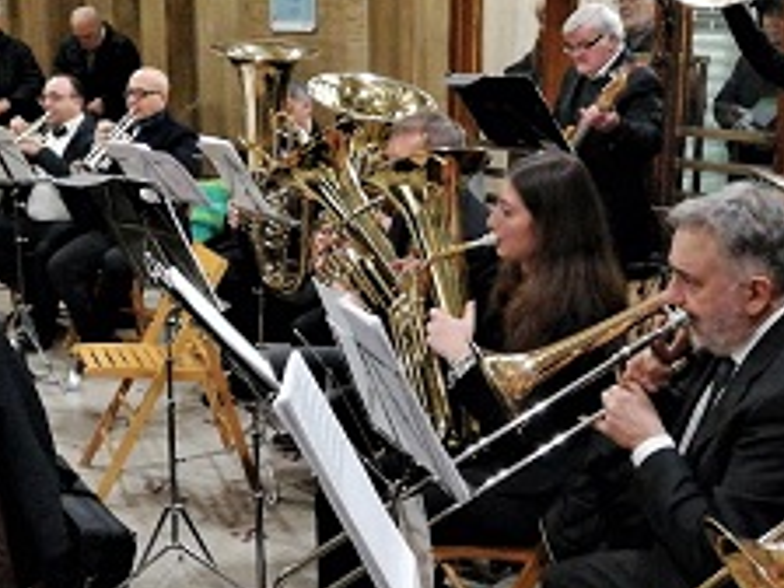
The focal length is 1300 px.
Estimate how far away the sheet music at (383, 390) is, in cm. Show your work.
Endpoints: (336, 285), (454, 502)
Physical size ~ 42.2 cm
Apparent size = sqrt((454 - 336)**2 + (502 - 285)**2) = 247 px
Depth = focal length * physical size / apparent size = 1300 * 42.2 / 247 = 222.1 cm
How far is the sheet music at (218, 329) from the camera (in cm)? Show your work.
Endpoints: (158, 265), (281, 387)
Physical size ~ 37.0 cm
Apparent size = sqrt((281 - 158)**2 + (387 - 265)**2) = 173 px
Depth = focal length * physical size / apparent size = 1300 * 37.0 / 173 = 278.0 cm
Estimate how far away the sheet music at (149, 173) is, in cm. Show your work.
Endpoints: (104, 146), (203, 196)
Physical size ~ 36.1 cm
Apparent size = sqrt((203 - 104)**2 + (196 - 146)**2) = 111 px
Depth = focal length * physical size / apparent size = 1300 * 36.1 / 111 = 422.8 cm
